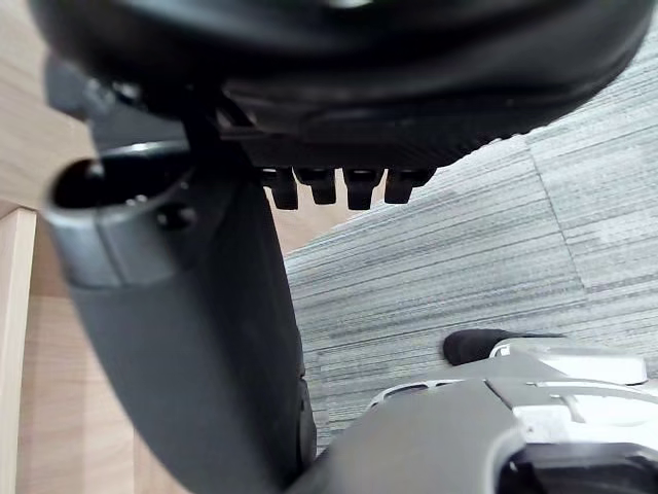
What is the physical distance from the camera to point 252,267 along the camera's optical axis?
0.199ft

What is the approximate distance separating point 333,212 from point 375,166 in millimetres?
522

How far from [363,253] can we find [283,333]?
60.5 centimetres

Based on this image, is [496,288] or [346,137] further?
[496,288]

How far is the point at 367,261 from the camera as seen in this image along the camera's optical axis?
26.12 inches

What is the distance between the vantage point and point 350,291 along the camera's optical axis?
665 millimetres

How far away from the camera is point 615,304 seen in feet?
1.577

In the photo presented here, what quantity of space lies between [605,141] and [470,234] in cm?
26.7

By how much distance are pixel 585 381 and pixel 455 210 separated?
54.2 cm

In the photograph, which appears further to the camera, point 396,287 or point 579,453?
point 396,287

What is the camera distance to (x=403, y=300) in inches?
24.26

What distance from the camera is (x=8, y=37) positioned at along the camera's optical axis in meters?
0.204

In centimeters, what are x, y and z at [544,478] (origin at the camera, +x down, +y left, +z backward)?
(4.8, -4.4, -6.3)

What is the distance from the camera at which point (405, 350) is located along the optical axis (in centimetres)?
59.5

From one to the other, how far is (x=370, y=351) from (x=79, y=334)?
62.5cm

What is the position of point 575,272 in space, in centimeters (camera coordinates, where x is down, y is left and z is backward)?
(4.0, -39.6, -51.1)

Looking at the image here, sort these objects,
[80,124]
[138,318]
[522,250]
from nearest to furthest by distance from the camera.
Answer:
[138,318]
[80,124]
[522,250]

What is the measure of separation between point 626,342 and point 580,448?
1.864ft

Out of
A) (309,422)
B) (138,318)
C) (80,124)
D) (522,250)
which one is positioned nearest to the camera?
(138,318)

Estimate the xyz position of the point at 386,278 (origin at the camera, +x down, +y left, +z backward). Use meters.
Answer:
(0.062, -0.107, -0.640)

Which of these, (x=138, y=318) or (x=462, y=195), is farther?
(x=462, y=195)

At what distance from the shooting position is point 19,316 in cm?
33.3

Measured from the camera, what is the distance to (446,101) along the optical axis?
0.049 m
